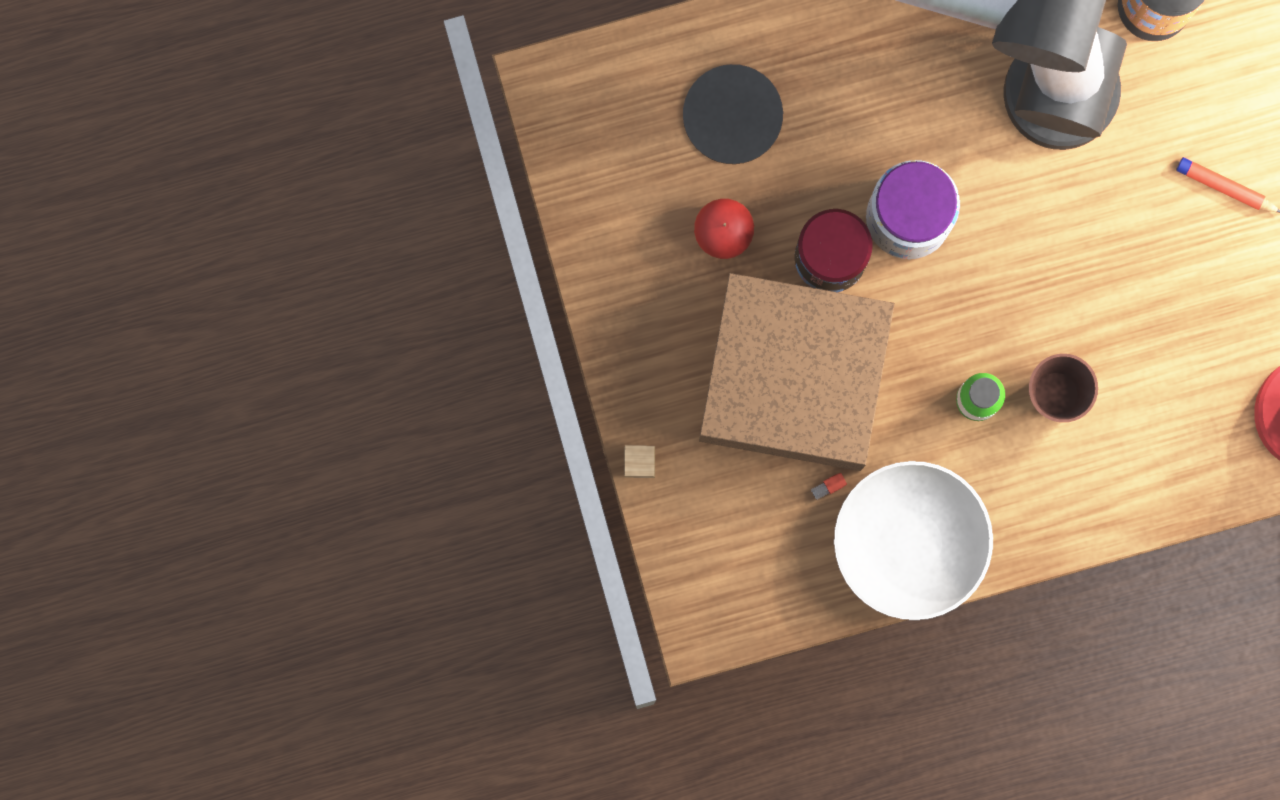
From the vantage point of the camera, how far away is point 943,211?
13.489 ft

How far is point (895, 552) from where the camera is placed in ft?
13.82

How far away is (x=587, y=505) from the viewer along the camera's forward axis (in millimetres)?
4012

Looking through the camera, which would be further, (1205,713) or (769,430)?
(1205,713)

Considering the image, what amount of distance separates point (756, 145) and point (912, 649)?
2.699ft

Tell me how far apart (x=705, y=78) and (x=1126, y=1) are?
1.426 ft

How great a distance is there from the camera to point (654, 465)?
4193 millimetres

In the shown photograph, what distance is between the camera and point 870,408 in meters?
4.13

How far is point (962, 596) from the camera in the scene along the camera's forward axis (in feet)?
13.68

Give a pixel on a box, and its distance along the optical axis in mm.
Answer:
(796,372), 4133 mm

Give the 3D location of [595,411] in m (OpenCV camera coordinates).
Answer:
(-0.045, 0.012, 4.229)

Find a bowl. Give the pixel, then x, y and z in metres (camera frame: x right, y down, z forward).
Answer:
[913,540], at (0.278, 0.143, 4.214)

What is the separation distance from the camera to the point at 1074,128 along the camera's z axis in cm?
414.5

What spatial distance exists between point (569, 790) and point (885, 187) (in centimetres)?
101.7

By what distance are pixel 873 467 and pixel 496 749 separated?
79.2 centimetres

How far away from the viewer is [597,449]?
4.84 m

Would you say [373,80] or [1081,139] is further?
[373,80]

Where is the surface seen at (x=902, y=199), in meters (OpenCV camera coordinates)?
(0.260, -0.199, 4.112)
